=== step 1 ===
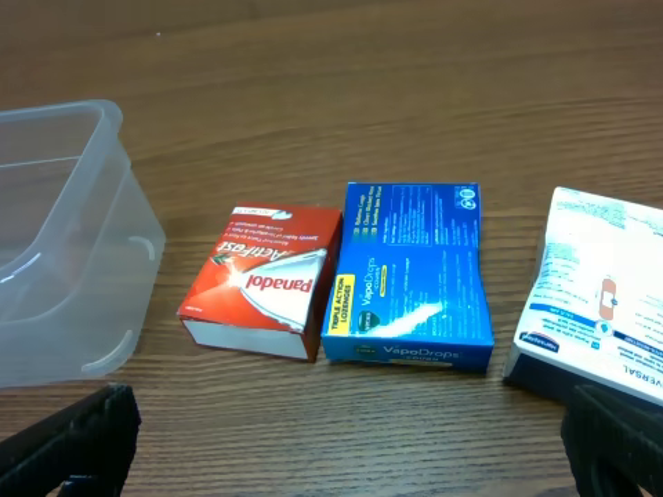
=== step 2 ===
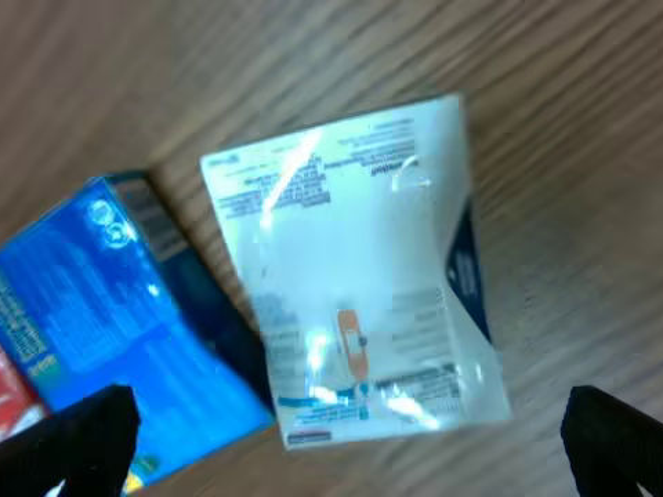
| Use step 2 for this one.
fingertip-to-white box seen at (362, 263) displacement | right: 0.6 centimeters; up: 0.8 centimeters; forward: 5.4 centimeters |
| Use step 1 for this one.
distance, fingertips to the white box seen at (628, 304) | 16.3 centimeters |
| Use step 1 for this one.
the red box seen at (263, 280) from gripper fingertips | 15.0 centimeters |
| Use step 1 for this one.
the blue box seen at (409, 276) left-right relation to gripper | right |
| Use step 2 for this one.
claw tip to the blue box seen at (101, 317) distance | 11.6 centimeters |
